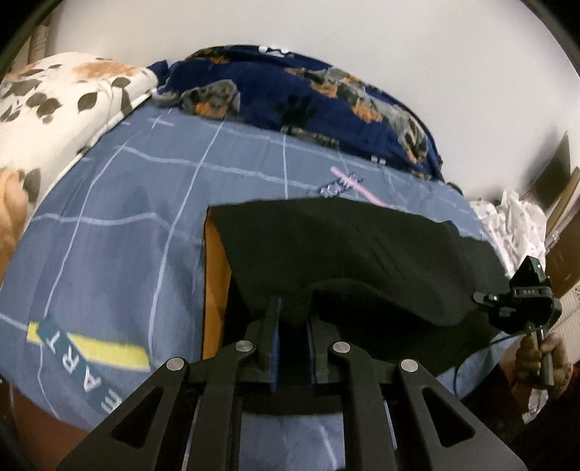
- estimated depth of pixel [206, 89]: 327 mm
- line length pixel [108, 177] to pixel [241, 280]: 230 mm
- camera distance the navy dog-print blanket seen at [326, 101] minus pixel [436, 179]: -262 mm
